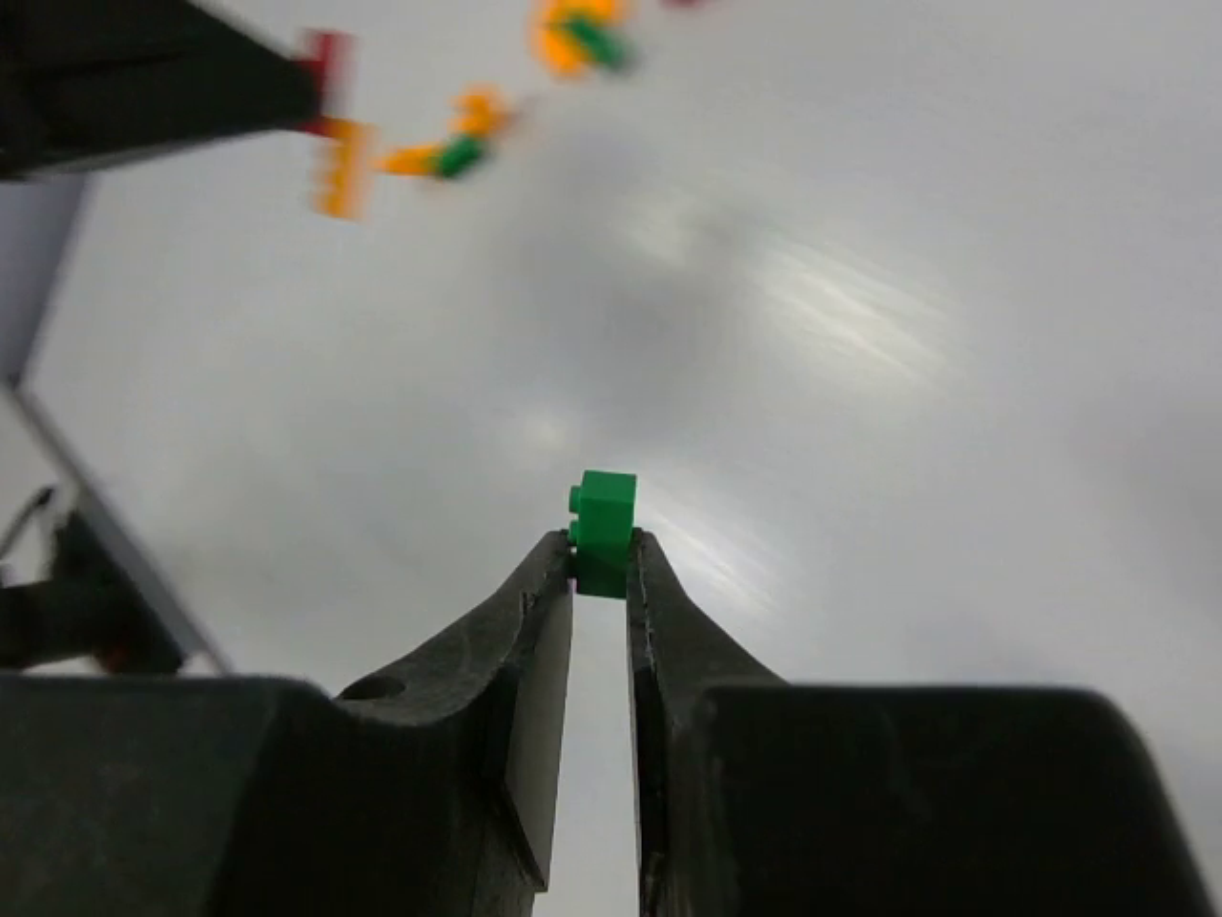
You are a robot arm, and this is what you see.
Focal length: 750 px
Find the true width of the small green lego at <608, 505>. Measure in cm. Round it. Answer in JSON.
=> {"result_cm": 1}
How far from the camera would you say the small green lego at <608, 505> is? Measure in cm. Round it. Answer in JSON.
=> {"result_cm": 14}
